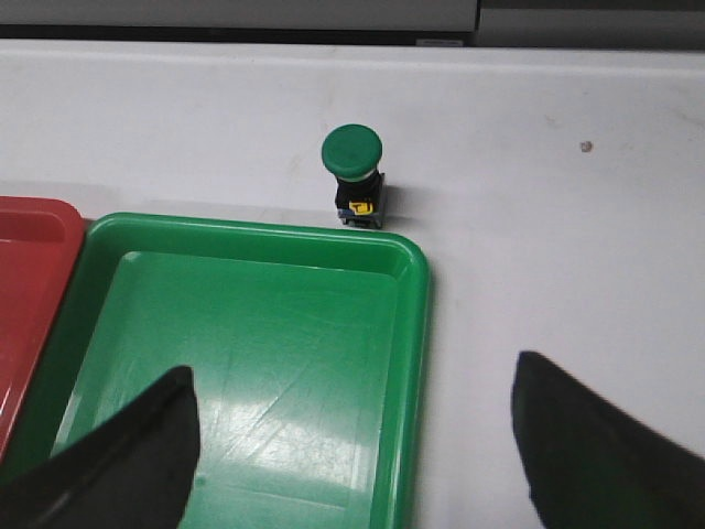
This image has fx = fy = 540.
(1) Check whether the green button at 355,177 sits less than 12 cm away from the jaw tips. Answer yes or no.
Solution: No
